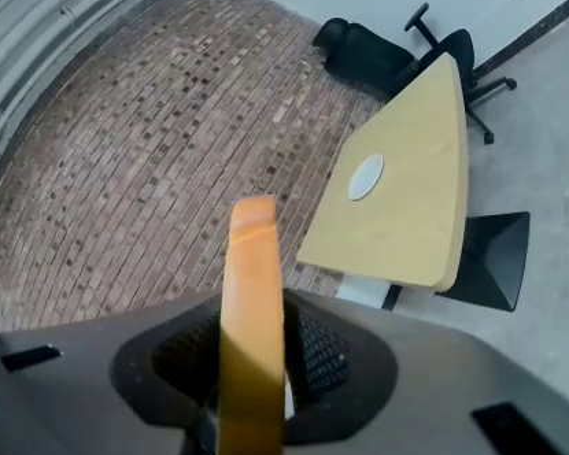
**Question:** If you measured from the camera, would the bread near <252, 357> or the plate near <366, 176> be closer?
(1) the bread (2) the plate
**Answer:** 1

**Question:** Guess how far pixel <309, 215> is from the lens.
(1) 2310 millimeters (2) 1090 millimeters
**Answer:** 2

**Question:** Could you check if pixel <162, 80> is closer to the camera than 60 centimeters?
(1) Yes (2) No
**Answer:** 2

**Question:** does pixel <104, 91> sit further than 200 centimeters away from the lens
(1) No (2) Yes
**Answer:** 1

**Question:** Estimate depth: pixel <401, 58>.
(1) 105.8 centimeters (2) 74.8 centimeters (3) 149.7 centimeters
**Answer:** 1

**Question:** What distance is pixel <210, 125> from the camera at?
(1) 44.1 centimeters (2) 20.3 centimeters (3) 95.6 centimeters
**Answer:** 3

